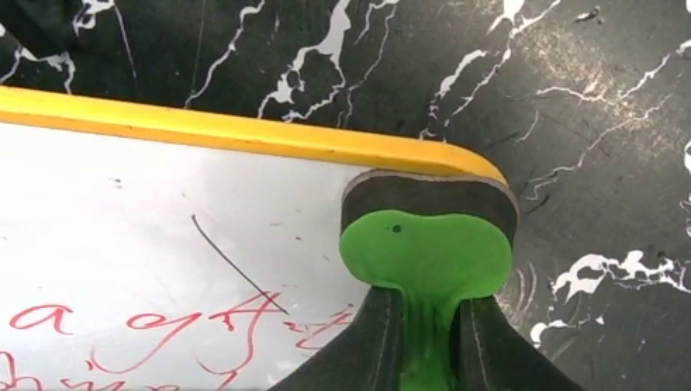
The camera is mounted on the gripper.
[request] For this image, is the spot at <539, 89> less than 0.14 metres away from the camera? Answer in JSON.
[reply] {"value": false}
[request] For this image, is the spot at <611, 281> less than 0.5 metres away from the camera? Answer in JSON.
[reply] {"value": true}
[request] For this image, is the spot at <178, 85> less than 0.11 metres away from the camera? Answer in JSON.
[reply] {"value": false}
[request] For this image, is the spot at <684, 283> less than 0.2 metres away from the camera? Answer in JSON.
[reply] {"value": false}
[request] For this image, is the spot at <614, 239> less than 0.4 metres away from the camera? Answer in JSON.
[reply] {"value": true}
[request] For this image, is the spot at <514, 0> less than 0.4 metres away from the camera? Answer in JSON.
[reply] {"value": true}
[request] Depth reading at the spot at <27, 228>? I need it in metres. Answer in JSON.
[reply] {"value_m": 0.167}
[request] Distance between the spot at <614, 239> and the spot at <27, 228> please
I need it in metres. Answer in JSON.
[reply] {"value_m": 0.215}
